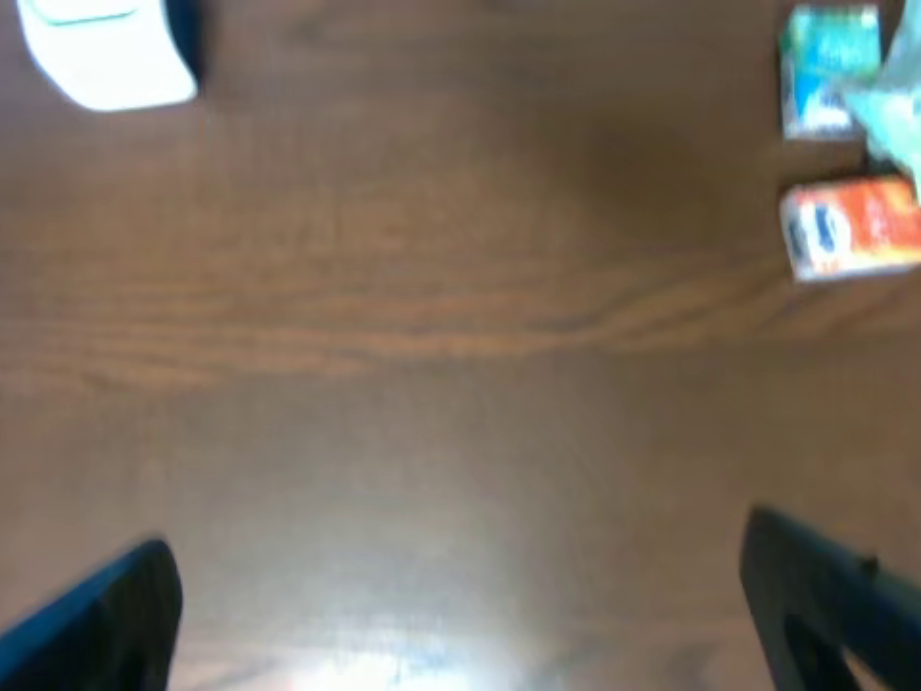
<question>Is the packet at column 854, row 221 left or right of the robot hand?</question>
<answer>Hmm, right.</answer>
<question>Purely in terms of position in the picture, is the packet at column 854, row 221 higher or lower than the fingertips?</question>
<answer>In the picture, the packet at column 854, row 221 appears higher than the fingertips.</answer>
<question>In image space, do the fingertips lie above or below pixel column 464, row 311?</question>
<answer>In the frame, the fingertips are below pixel column 464, row 311.</answer>
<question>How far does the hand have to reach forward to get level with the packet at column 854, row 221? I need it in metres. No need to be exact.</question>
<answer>0.30 m more.</answer>
